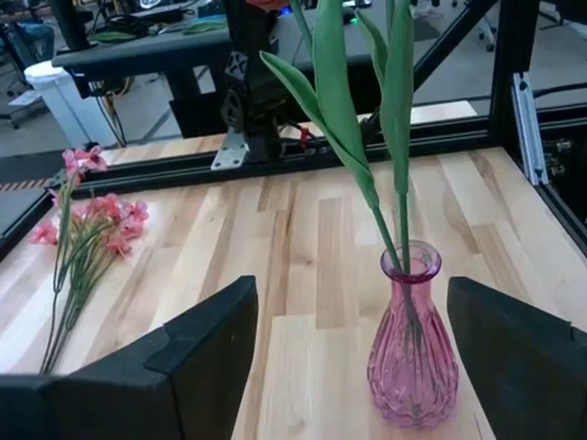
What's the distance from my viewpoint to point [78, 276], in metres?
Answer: 0.493 m
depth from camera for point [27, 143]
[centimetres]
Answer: 335.5 cm
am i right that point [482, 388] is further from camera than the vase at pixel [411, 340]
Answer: no
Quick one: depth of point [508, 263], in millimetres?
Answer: 389 mm
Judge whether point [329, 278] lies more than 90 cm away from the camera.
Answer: no
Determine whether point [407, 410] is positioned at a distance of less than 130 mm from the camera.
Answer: no
